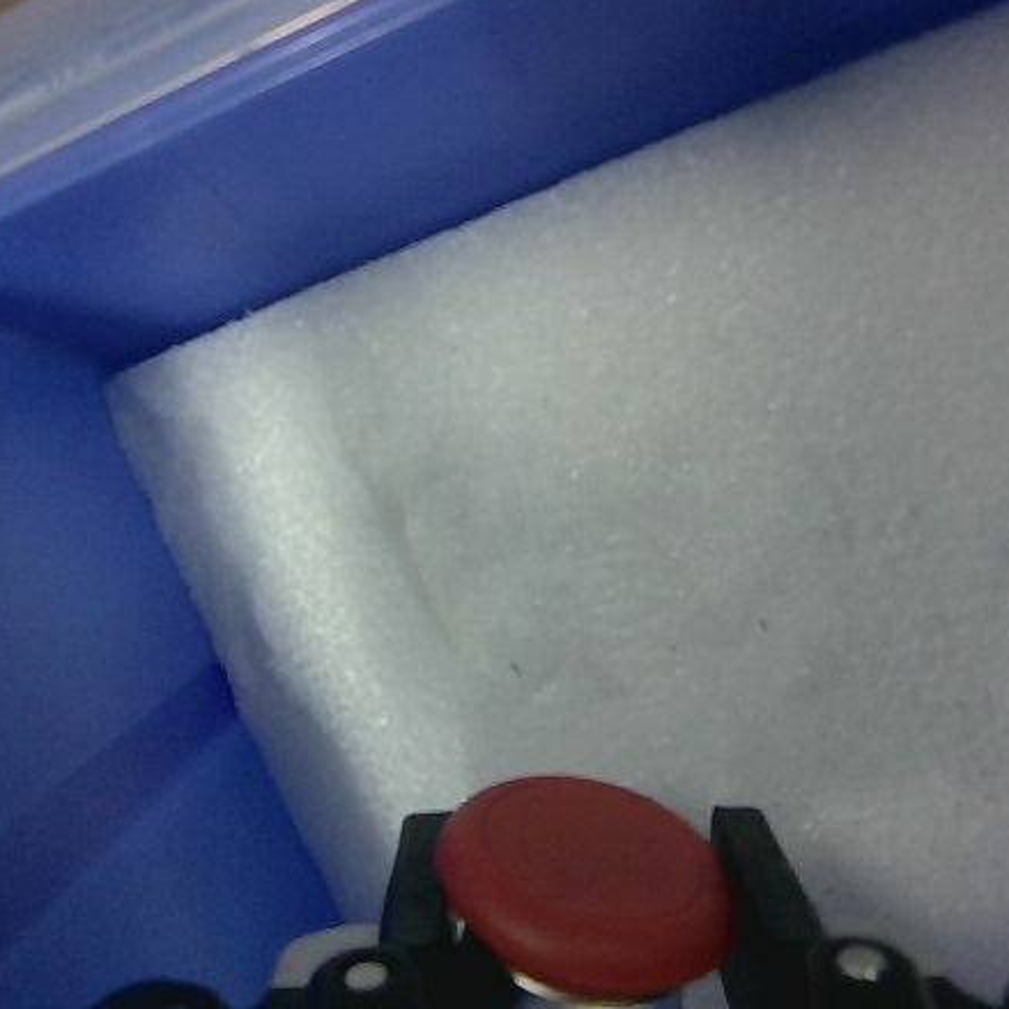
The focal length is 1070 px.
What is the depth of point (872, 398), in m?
0.153
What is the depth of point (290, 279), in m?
0.164
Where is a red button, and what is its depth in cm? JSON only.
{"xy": [591, 890], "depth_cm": 12.9}
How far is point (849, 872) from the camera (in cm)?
16.7
